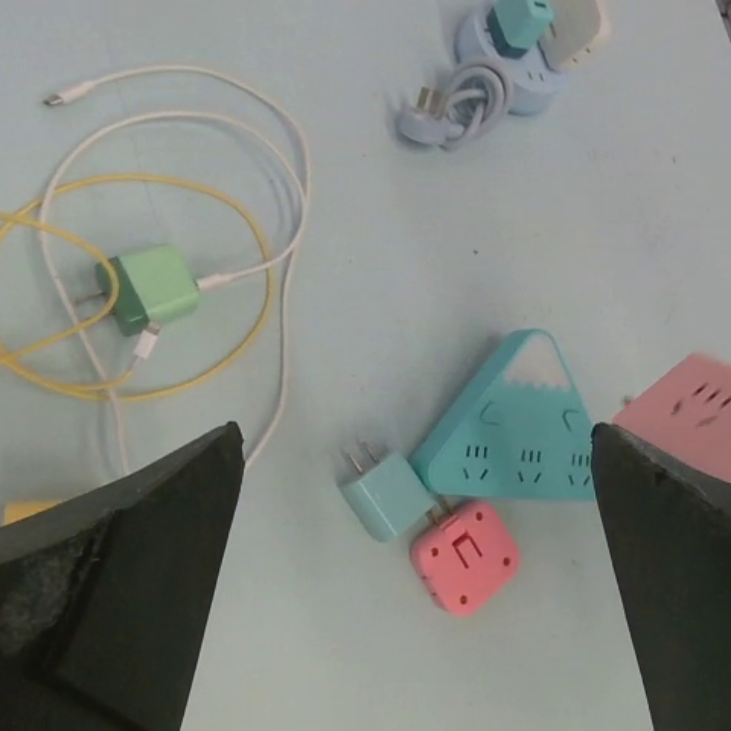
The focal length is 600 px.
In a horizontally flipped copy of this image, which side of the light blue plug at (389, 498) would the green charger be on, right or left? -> right
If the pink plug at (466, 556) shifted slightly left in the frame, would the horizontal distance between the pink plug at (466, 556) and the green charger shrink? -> yes
